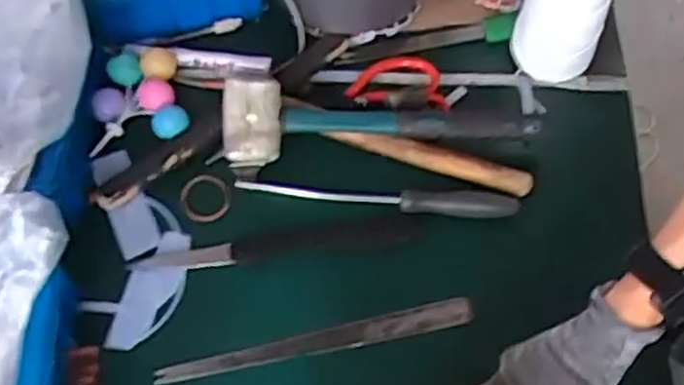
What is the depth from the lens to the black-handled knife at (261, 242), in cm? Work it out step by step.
Edge pixels: (129, 264), (423, 223)
Real span across the line of sight ≈ 25.8 cm
Apparent span = √((423 - 129)² + (264 - 223)²) = 297 px
Focal length ≈ 720 px
Depth = focal length × real span / apparent span = 720 × 25.8 / 297 = 62.5 cm
